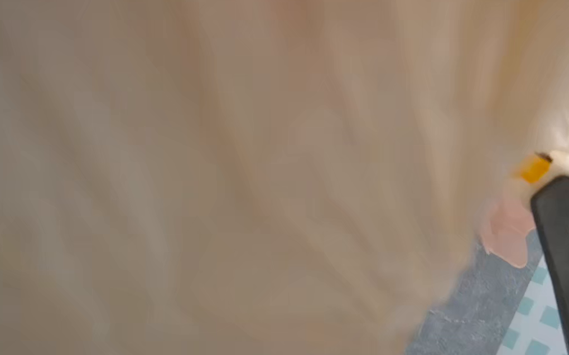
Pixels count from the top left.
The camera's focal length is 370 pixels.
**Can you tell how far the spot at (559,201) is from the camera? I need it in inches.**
4.5in

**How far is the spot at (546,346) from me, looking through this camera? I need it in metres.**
0.500m

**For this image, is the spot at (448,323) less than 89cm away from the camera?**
yes

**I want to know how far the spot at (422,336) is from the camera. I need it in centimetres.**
36.8cm

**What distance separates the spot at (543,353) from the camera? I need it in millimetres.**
498mm

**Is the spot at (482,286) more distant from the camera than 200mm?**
yes

